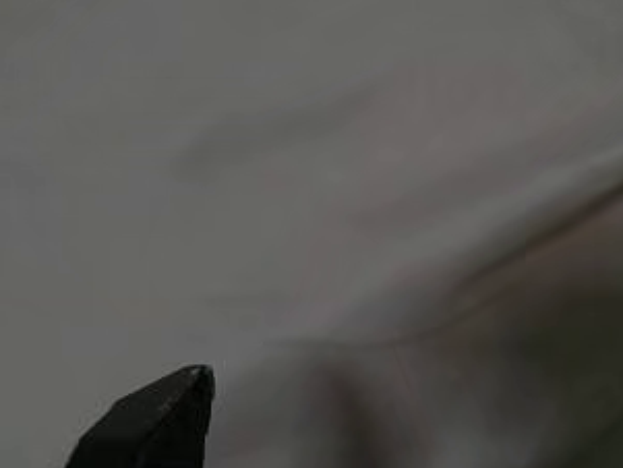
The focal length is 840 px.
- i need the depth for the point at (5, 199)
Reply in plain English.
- That's 19.3 centimeters.
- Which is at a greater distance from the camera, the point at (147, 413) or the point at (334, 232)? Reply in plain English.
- The farther one is the point at (334, 232).
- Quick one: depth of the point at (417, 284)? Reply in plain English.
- It's 18.2 centimeters away.
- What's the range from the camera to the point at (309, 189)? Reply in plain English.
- I'd say 19.2 centimeters.
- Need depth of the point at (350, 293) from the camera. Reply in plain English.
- Looks like 18.0 centimeters.
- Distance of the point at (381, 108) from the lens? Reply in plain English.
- About 19.8 centimeters from the camera.
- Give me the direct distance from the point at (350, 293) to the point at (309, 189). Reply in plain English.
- approx 2.7 centimeters
